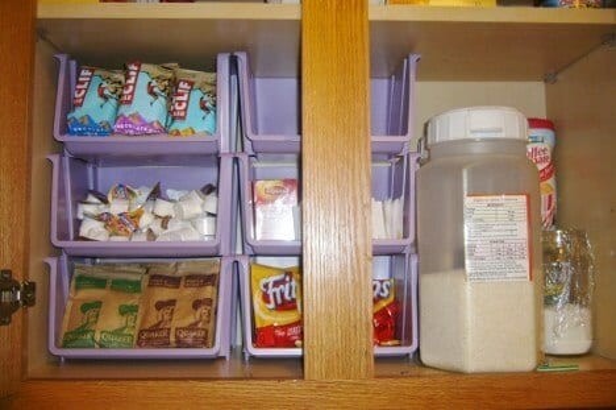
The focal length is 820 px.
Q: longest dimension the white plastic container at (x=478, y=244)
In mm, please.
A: around 289 millimetres
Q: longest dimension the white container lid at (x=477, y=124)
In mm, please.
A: around 111 millimetres
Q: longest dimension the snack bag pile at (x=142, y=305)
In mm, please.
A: around 180 millimetres
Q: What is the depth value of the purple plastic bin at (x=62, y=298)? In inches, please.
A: around 38.2 inches
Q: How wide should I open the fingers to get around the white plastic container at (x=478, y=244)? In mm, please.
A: around 130 millimetres
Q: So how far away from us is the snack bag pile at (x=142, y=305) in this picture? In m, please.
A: around 0.979 metres
